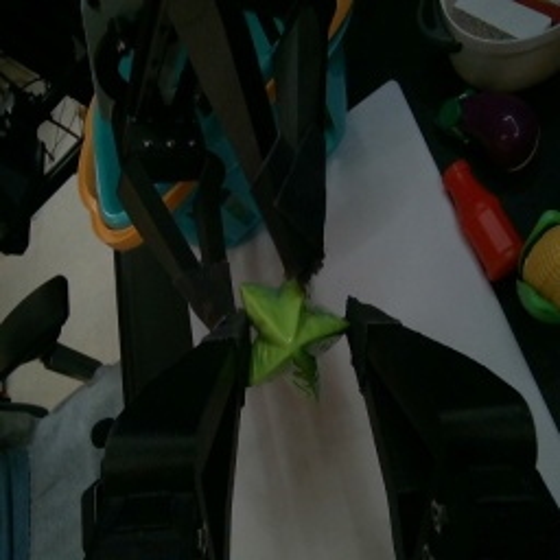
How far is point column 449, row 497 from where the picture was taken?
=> Somewhere near 0.071 m.
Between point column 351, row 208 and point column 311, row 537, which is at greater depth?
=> It would be point column 351, row 208.
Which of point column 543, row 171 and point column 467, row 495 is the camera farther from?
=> Point column 543, row 171 is more distant.
